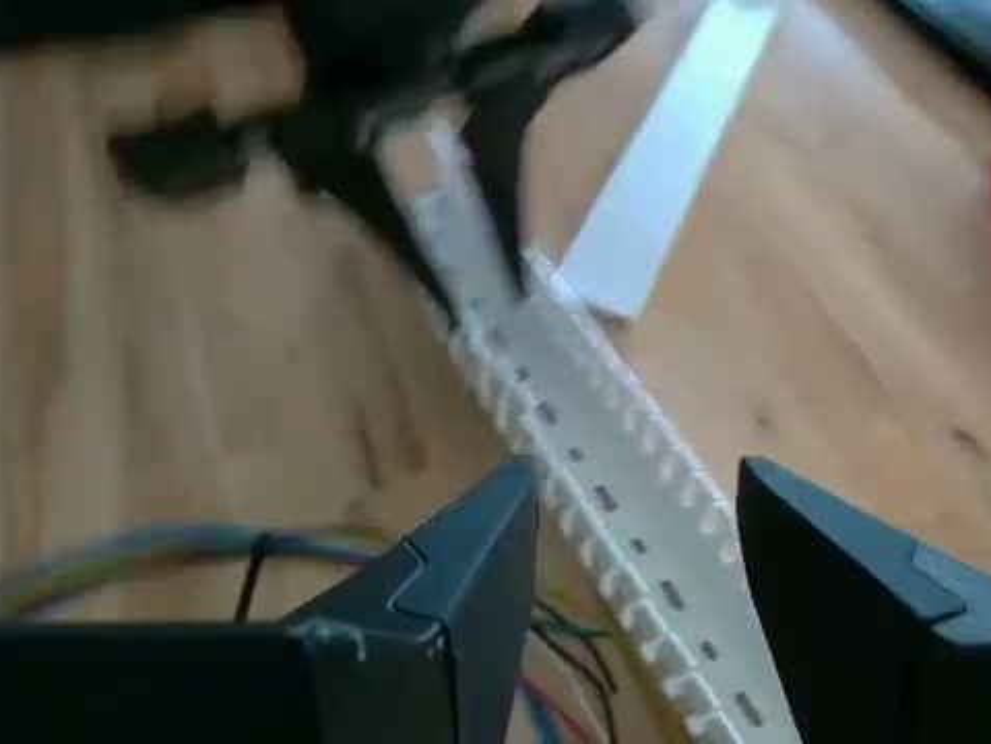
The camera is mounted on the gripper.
By how much, and which way, is the channel near (581, 455) off to the side of the gripper?
1.0 cm to the left
Guess how far the channel near (581, 455) is from the lens.
30.0 cm
